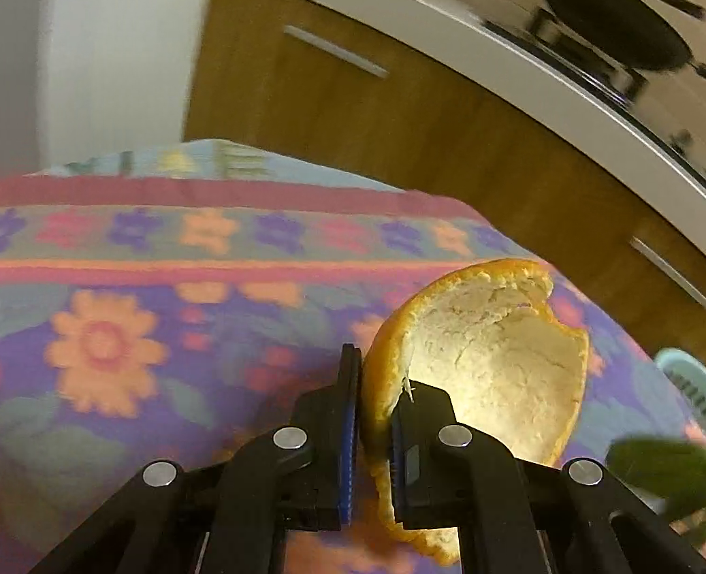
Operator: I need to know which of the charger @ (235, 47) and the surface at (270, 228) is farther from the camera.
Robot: no charger in this image
Operator: Does the photo show an orange peel?
Robot: yes
Operator: Can you tell how far the surface at (335, 156) is from the camera in centimeters?
Robot: approximately 52.2 centimeters
Operator: Next: the surface at (321, 119) or the surface at (522, 70), which is closer to the camera?
Robot: the surface at (522, 70)
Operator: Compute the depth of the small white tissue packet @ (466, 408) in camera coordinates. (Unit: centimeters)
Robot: no small white tissue packet in this image
Operator: Can the camera see the flowered table right now?
Robot: yes
